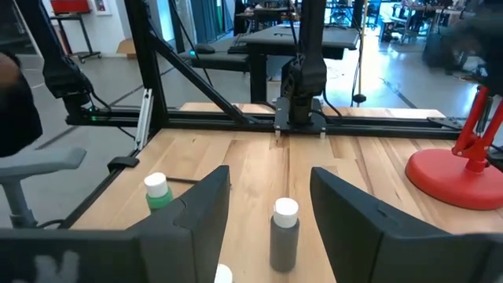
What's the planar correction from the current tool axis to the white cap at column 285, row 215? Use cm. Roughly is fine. right 3, down 11
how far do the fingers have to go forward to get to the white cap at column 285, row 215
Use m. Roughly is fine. 0.13
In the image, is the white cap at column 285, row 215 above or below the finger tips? below
